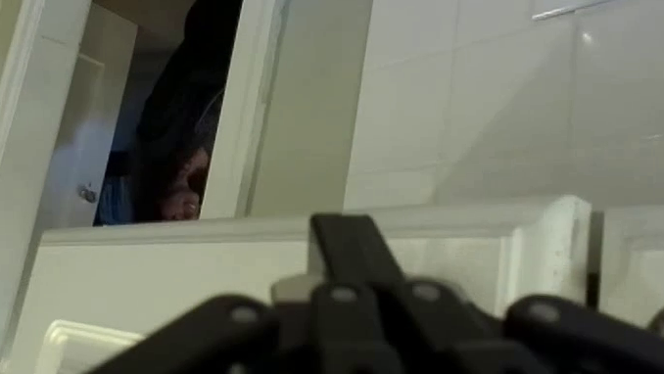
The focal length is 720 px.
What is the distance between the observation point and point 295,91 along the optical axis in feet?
2.789

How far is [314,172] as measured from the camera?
783 millimetres

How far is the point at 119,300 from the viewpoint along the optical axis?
1.200 feet

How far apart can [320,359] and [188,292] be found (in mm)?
229

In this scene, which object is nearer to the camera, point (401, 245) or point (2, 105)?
point (401, 245)

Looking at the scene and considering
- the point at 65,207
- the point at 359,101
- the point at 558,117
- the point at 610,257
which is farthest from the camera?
the point at 65,207

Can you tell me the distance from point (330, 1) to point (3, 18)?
1.363 meters

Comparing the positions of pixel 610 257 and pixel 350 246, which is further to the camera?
pixel 610 257

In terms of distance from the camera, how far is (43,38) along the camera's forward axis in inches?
64.95

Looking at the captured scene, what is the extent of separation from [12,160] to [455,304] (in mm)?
1626

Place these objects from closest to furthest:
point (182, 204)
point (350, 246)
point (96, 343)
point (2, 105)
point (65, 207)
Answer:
point (350, 246) < point (96, 343) < point (2, 105) < point (182, 204) < point (65, 207)

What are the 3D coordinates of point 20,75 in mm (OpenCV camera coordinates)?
(-734, -263, 1605)

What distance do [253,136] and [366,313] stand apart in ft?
2.484

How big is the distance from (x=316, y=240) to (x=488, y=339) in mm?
53

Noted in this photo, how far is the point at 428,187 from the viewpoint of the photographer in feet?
2.202

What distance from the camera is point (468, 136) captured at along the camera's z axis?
0.659m

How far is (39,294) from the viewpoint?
445 mm

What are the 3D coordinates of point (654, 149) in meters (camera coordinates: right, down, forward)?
(0.223, -0.027, 0.547)

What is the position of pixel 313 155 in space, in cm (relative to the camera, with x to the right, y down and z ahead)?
(-2.1, -3.5, 79.2)

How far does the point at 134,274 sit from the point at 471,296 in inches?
7.99

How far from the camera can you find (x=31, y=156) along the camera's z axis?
1606 millimetres

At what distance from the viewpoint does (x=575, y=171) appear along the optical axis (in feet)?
1.908

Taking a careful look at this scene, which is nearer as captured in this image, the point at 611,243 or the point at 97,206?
the point at 611,243
